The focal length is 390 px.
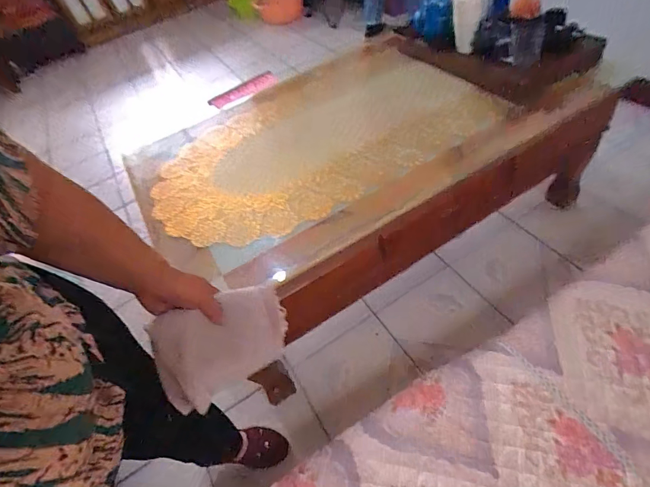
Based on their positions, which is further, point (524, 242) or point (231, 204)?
point (524, 242)

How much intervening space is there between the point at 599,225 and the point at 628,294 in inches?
26.63

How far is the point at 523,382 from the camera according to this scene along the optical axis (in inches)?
24.71

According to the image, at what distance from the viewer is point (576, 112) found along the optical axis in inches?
39.30

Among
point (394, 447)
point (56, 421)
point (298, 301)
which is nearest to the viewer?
point (56, 421)

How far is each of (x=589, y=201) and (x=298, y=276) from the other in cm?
108.1

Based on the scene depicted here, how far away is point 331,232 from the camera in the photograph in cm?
81.6

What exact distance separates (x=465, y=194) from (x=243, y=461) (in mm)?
846

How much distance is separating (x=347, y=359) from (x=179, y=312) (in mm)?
687

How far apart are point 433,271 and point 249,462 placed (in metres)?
0.740

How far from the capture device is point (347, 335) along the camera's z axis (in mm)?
1157

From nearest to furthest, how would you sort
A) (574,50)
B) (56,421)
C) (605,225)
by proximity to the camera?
(56,421)
(574,50)
(605,225)

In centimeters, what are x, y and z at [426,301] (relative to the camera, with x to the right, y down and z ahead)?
(31.3, 18.0, 116.7)

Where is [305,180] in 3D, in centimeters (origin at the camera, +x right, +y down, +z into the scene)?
(-4.4, -14.9, 92.4)

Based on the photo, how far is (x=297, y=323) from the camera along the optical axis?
879 millimetres

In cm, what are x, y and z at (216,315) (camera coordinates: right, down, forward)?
(-14.7, 9.9, 54.1)

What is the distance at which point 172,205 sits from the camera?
0.995 metres

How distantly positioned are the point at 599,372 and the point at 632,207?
86.4cm

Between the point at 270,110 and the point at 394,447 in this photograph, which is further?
the point at 270,110

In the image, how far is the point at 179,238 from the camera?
35.94 inches

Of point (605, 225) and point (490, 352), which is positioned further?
point (605, 225)

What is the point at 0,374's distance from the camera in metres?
0.202

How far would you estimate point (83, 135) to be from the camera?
80.16 inches
